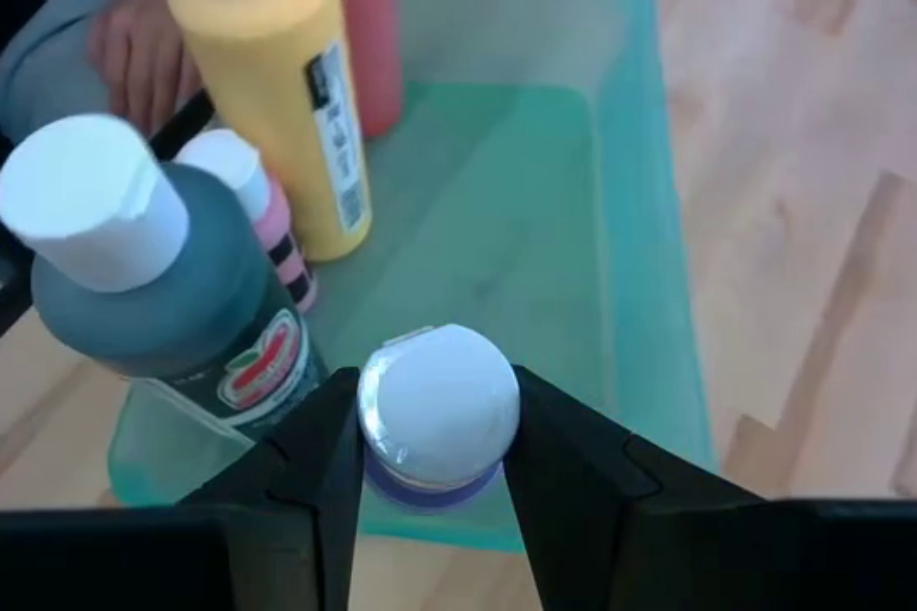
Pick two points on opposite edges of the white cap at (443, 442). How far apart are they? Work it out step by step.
Physical size ≈ 3.2 cm
Opposite edges: (429, 328), (452, 505)
Apparent size = sqrt((452 - 429)^2 + (505 - 328)^2) = 178 px
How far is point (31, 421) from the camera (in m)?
0.247
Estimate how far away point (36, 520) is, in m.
0.035
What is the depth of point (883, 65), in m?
0.300
